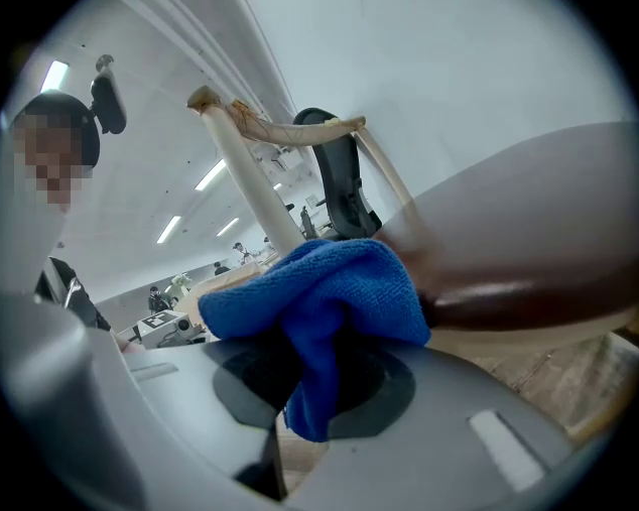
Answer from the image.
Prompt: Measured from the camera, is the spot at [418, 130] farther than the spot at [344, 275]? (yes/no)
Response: Yes.

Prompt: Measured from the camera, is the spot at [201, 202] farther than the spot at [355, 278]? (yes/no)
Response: Yes.

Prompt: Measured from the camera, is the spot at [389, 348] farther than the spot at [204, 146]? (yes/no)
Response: No.

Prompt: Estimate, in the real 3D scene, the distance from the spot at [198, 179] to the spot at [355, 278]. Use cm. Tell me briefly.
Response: Straight line: 445.6 cm.

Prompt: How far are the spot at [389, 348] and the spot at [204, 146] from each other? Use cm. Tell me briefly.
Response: Looks like 398.7 cm.

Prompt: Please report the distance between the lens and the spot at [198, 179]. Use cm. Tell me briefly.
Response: Maybe 286.5 cm.

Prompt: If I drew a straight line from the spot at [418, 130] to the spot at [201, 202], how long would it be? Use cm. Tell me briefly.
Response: roughly 494.1 cm

